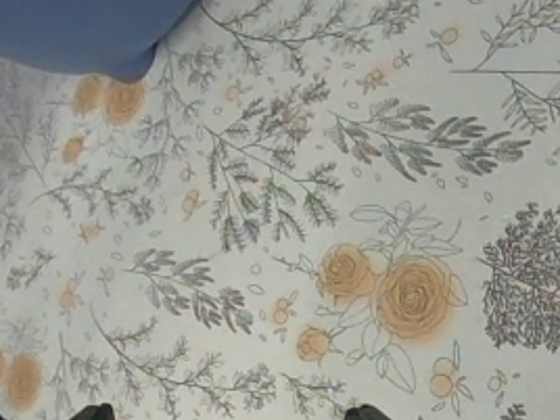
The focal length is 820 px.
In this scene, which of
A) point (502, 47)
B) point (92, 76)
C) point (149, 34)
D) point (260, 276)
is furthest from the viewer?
point (92, 76)

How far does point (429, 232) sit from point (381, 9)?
0.13 m

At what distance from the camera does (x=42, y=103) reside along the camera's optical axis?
23.86 inches

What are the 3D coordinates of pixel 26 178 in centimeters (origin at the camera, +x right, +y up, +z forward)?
(-18.5, 2.2, 59.3)

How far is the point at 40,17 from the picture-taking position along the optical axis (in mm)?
454

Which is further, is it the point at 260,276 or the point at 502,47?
the point at 260,276

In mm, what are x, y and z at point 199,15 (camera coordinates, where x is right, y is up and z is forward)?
(-51, 119, 523)

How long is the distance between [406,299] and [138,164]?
21.5 cm

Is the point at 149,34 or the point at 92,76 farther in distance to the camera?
the point at 92,76

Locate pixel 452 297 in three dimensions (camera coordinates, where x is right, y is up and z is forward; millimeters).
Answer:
(77, -40, 369)

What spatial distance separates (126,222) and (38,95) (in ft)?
0.51

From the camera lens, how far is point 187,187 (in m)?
0.49

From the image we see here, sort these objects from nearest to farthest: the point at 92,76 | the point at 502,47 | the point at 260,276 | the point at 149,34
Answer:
the point at 502,47 < the point at 260,276 < the point at 149,34 < the point at 92,76

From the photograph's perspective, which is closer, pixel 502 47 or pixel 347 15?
pixel 502 47

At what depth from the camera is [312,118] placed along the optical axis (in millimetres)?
446

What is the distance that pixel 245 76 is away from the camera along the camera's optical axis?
0.48 metres

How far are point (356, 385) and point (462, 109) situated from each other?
5.42 inches

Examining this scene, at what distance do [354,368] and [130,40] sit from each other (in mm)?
242

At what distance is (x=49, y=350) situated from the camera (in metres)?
0.53

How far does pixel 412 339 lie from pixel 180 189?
7.22 inches

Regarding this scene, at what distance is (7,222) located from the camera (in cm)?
59.5

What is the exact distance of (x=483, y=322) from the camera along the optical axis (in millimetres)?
356

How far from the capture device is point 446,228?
1.247 feet
